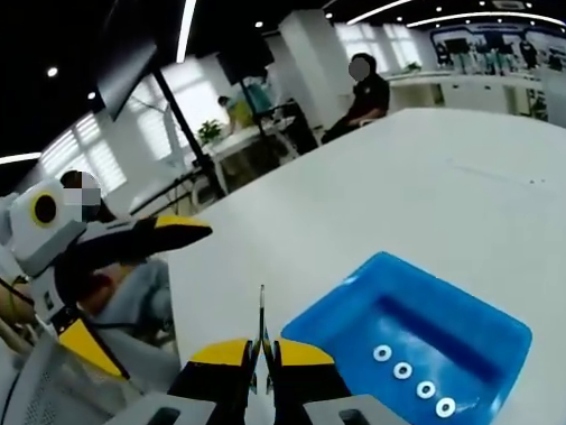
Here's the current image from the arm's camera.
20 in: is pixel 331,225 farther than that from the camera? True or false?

False

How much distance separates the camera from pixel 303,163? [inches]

28.5

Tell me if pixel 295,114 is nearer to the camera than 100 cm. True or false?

False

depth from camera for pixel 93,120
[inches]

115.5

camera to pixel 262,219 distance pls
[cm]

48.5

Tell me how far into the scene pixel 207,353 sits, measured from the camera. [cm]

7.6

